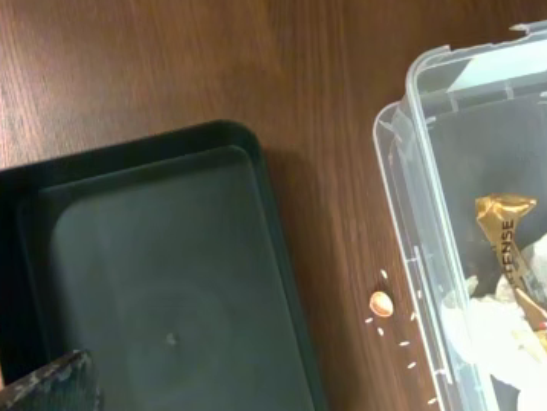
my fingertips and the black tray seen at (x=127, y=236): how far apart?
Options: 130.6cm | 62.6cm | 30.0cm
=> 30.0cm
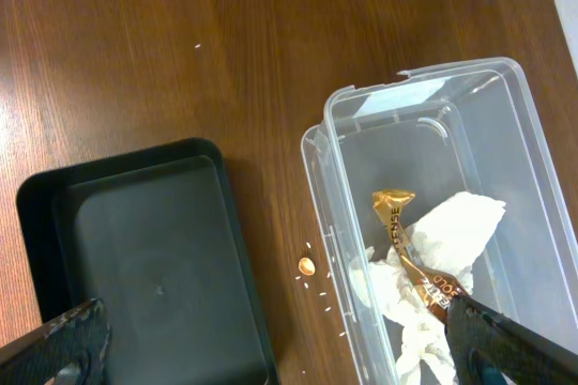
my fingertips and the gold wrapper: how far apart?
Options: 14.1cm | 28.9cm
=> 28.9cm
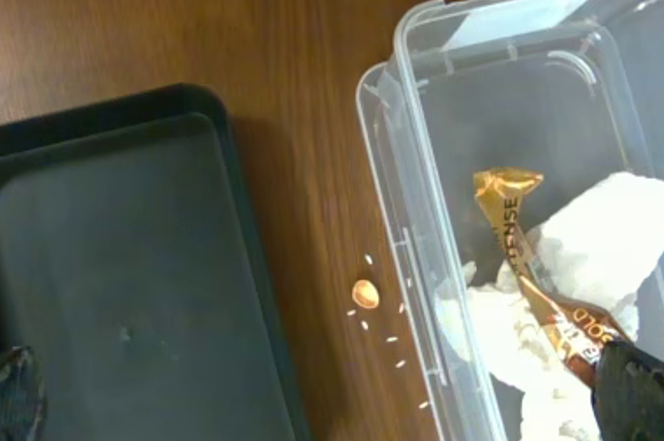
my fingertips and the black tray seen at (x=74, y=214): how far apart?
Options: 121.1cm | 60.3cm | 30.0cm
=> 30.0cm
